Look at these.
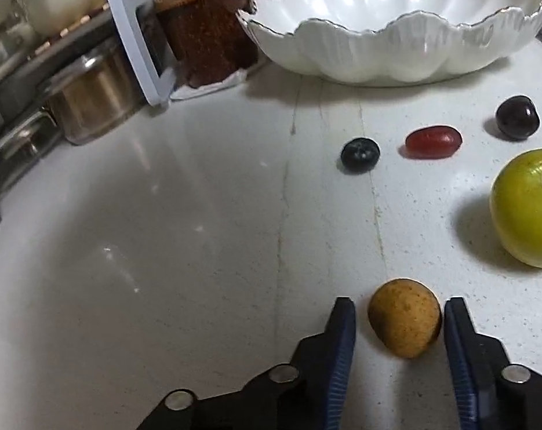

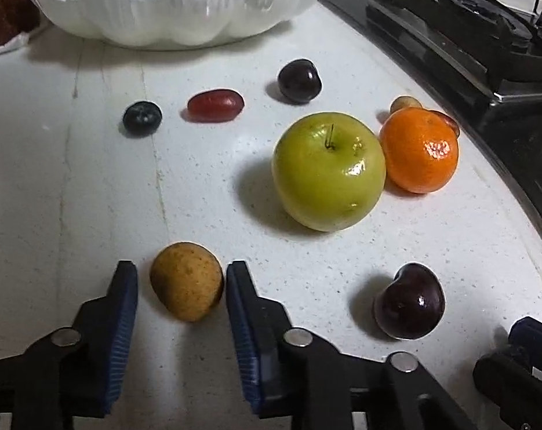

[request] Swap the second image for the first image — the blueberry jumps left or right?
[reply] Right
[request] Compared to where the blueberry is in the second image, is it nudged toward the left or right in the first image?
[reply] Right
